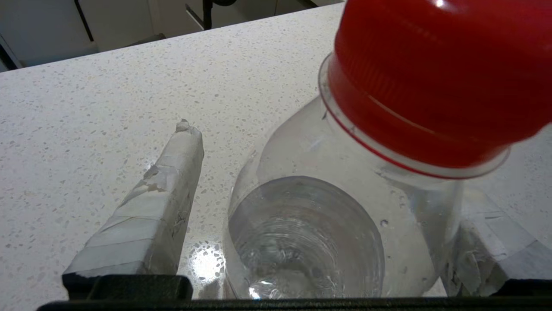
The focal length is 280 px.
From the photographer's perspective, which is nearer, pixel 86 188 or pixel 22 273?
pixel 22 273

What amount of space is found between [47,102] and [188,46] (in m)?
0.14

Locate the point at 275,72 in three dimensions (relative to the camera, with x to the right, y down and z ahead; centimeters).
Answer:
(-0.2, -9.5, 30.4)

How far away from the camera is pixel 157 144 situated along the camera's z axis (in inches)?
8.95

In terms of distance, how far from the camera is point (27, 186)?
0.627 feet

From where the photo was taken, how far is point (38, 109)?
0.757ft

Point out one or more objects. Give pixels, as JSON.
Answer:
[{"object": "upright water bottle", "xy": [345, 207]}]

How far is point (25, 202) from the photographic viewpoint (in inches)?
7.26

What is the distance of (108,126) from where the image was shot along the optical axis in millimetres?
230

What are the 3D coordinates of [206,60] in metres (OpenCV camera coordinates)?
(-0.077, -0.106, 0.299)

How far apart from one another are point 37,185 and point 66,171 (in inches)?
0.73

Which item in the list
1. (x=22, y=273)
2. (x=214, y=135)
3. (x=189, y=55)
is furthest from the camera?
(x=189, y=55)

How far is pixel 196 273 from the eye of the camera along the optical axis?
0.579 ft

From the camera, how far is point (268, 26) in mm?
359

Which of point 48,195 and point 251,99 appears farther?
point 251,99

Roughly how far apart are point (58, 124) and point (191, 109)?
0.348ft

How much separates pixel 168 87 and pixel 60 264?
0.17 m

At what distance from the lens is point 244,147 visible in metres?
0.24
